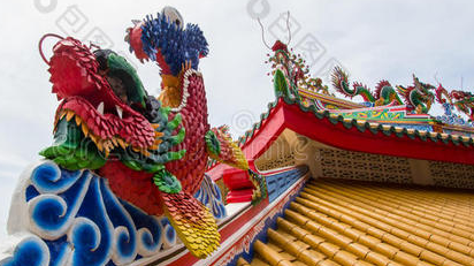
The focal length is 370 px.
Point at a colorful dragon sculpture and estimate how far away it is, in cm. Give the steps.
Location: (144, 124)
Edge pixels: (75, 39), (211, 251)
Apparent size = √((211 − 75)² + (251 − 39)²) = 252 px
Real size ≈ 95.0 cm
Depth = focal length × real size / apparent size = 370 × 95.0 / 252 = 139.5 cm
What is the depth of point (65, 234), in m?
1.118
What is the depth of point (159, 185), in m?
1.358
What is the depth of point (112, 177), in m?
1.310
